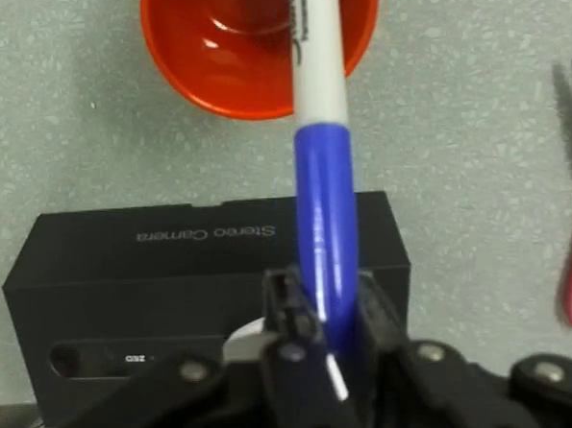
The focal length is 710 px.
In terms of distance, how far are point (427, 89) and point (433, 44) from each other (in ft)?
0.076

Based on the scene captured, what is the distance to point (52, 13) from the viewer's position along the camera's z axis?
1.139 ft

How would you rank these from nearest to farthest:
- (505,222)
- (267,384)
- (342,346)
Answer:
(267,384), (342,346), (505,222)

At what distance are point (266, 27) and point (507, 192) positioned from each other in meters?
0.163

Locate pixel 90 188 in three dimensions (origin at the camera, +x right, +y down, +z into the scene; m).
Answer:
(-0.113, -0.015, 0.398)

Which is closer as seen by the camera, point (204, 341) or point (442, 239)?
point (204, 341)

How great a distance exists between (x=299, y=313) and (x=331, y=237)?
0.83 inches

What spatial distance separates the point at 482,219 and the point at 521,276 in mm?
49

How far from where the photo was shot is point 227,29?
0.343 metres

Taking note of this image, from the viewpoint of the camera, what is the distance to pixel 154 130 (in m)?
0.381

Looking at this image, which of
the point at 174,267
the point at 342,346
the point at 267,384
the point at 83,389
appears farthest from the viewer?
the point at 83,389

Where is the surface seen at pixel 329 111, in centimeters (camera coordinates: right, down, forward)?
(1.0, -2.4, 16.9)

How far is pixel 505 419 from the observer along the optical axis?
0.104 metres

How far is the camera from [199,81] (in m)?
0.295

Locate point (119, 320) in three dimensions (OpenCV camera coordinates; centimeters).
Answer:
(-8.4, 5.4, 34.7)

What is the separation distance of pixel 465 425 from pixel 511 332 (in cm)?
37.5

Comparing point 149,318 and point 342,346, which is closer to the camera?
point 342,346

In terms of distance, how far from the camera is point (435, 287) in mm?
437

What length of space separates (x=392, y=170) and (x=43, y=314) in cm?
20.1

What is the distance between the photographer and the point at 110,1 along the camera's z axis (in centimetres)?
34.6

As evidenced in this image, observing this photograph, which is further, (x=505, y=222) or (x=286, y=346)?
(x=505, y=222)

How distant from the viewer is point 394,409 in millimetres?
132

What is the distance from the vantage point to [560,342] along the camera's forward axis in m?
0.461
